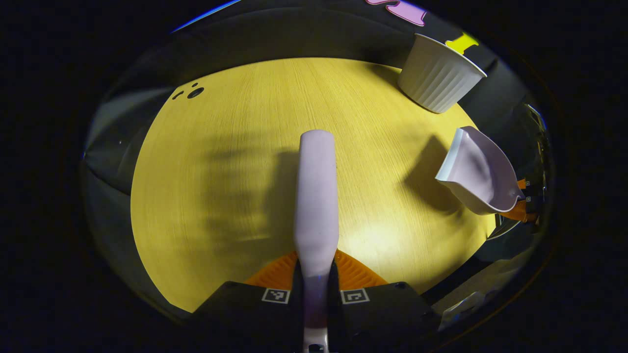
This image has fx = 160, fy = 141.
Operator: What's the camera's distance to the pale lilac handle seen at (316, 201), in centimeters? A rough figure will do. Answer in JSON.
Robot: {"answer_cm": 11}
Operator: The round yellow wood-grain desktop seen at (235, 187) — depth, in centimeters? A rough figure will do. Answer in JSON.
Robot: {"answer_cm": 18}
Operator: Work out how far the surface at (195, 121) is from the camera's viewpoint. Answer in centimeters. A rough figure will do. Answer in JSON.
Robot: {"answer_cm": 22}
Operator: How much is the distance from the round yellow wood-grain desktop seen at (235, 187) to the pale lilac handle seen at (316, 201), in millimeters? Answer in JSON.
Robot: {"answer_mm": 123}
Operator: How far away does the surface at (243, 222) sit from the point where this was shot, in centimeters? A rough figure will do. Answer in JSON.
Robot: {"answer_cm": 17}
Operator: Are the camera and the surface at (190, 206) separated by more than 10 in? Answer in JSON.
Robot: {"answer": false}
